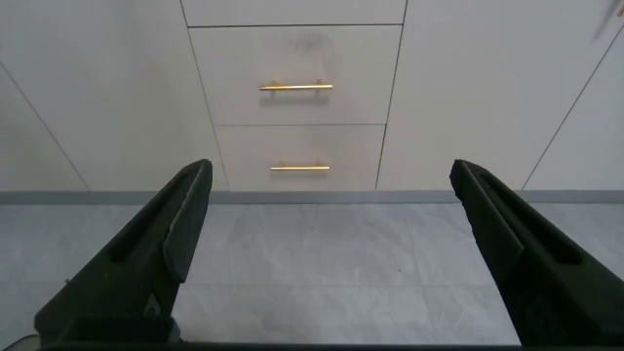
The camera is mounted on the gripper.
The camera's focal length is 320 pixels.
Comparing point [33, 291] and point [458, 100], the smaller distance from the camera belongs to point [458, 100].
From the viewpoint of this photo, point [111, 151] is 82 centimeters away.
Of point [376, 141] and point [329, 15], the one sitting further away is point [376, 141].
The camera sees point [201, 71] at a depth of 65 centimeters.
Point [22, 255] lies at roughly 93 centimeters from the camera.
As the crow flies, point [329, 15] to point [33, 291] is 102 centimeters.
